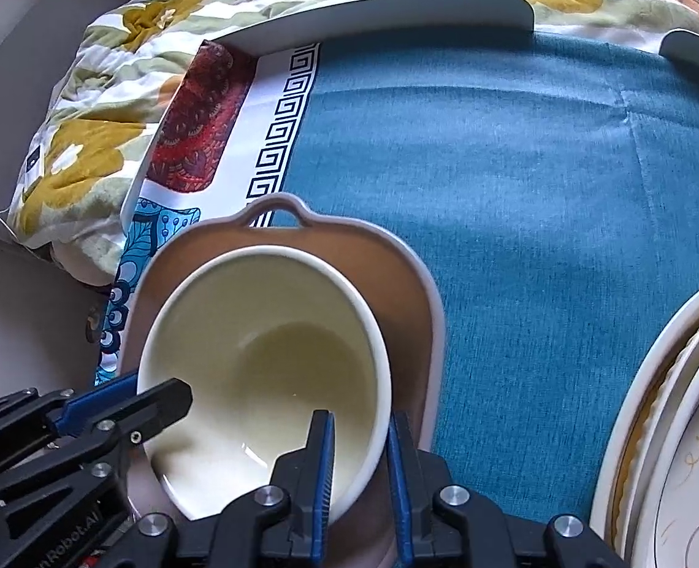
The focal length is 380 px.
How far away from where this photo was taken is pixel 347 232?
137 mm

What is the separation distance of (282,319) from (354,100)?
167 millimetres

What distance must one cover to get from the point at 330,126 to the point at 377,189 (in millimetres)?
66

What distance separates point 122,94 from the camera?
622 mm

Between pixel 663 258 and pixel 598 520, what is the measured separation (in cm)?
13.3

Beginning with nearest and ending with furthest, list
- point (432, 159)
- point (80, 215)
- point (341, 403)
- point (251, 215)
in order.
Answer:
1. point (341, 403)
2. point (251, 215)
3. point (432, 159)
4. point (80, 215)

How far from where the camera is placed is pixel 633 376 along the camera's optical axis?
136mm

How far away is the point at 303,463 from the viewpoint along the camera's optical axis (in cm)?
8.7

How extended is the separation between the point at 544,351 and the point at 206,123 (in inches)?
11.48

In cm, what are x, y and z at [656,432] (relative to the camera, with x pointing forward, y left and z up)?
(9.4, -11.0, -4.9)

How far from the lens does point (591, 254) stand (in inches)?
6.32

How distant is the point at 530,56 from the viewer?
208 mm

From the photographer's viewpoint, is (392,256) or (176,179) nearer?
(392,256)

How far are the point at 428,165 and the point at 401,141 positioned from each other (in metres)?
0.026

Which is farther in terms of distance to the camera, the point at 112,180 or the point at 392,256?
the point at 112,180

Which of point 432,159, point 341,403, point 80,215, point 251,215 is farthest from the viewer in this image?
point 80,215

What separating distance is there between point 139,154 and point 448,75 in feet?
1.802

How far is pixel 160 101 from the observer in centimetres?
61.8

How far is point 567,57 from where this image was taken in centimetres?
19.8

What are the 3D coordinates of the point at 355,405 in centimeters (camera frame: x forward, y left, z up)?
(13.7, -0.2, -4.5)

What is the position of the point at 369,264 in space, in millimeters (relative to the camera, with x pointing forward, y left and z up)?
(133, -7, 7)

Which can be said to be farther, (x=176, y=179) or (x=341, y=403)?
(x=176, y=179)

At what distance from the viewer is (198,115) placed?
27.3 cm
